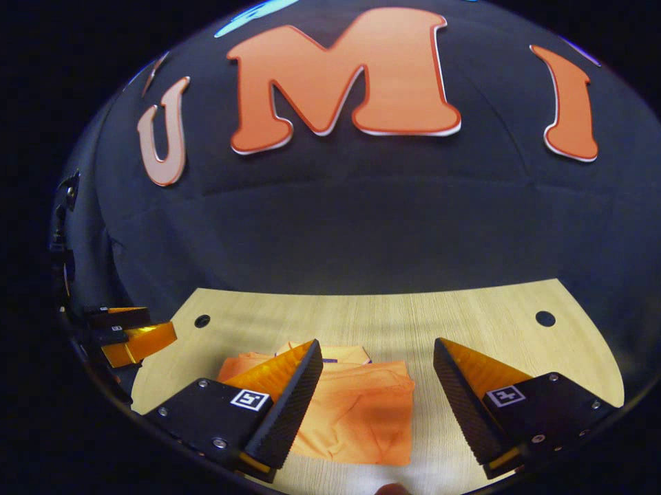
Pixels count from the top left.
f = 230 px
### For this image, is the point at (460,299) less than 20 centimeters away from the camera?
nope

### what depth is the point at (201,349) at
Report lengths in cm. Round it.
Roughly 38 centimeters from the viewpoint.

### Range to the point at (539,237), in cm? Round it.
Roughly 29 centimeters from the viewpoint.

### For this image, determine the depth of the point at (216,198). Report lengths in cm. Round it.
Estimated at 41 centimeters.

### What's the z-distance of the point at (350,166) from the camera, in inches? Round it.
12 inches from the camera.

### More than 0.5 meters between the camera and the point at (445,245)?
nope

